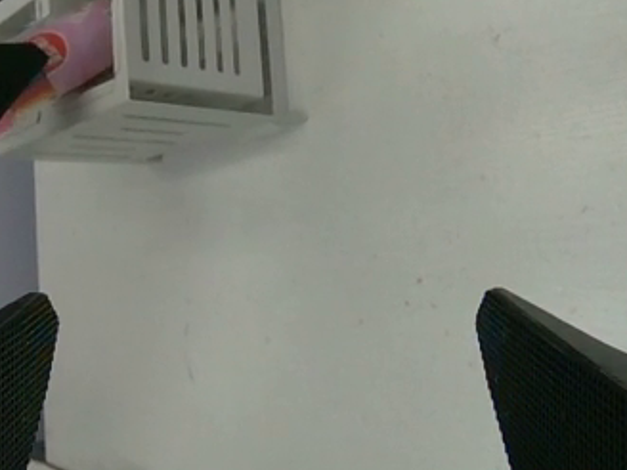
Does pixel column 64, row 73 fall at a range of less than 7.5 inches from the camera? nope
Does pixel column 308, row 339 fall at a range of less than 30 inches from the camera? yep
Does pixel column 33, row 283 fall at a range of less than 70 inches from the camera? yep
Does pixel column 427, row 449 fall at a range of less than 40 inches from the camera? yep
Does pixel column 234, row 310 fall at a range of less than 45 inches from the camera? yep
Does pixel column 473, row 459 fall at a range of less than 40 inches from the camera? yep
